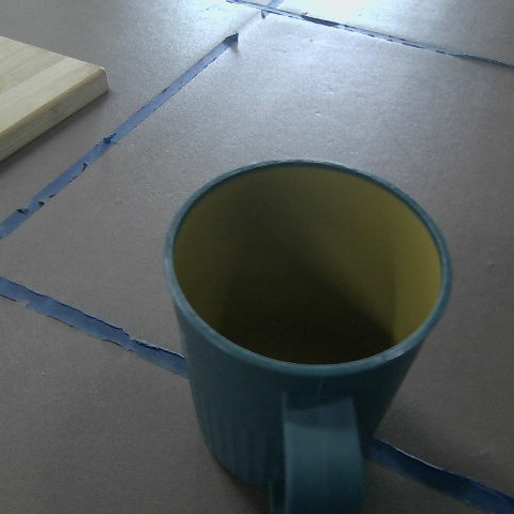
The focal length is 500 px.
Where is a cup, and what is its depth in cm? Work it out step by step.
Position in the image: (308, 270)
Edge pixels: (223, 465), (348, 168)
Span in pixels = √((348 − 223)² + (465 − 168)²) = 322 px
Real span ≈ 11.8 cm
Depth = focal length × real span ÷ span in pixels = 500 × 11.8 ÷ 322 = 18.3 cm
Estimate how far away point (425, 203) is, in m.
0.310
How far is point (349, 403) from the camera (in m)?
0.127
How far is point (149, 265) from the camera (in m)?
0.262
